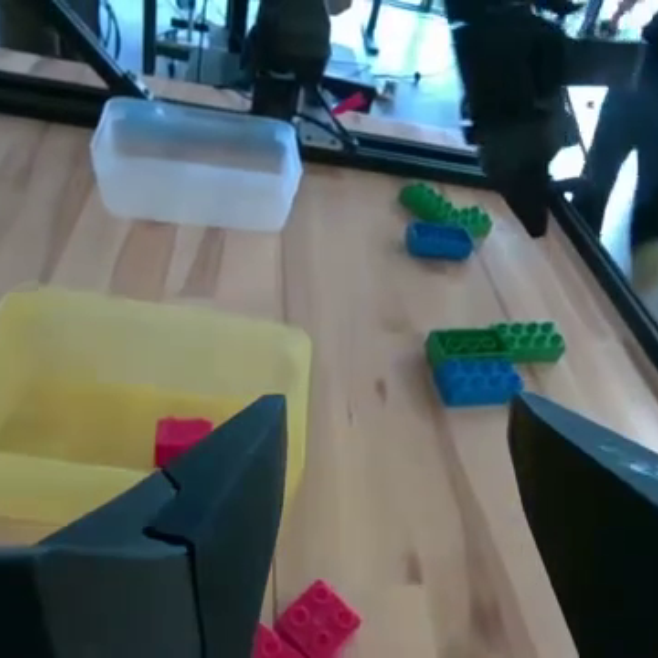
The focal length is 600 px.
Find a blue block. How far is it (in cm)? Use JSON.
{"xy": [476, 382], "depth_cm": 45.6}
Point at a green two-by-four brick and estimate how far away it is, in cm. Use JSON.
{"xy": [532, 339], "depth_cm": 51.2}
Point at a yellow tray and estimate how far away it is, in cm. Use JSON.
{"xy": [86, 364], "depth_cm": 39.4}
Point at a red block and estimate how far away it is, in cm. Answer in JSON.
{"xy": [317, 624], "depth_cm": 29.6}
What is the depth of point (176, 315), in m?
0.38
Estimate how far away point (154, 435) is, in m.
0.38
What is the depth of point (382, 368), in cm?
47.5
